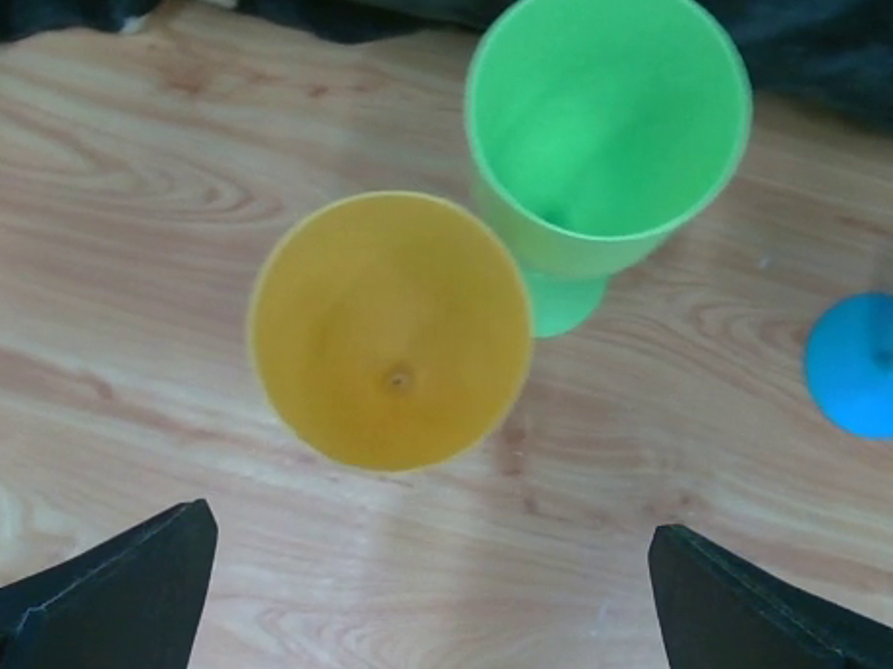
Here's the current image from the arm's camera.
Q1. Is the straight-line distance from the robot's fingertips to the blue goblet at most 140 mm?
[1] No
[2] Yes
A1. [1] No

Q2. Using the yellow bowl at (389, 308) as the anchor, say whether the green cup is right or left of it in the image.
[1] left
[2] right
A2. [2] right

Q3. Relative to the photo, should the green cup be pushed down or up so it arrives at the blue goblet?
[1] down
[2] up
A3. [1] down

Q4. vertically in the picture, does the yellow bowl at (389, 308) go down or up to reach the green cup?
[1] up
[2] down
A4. [1] up

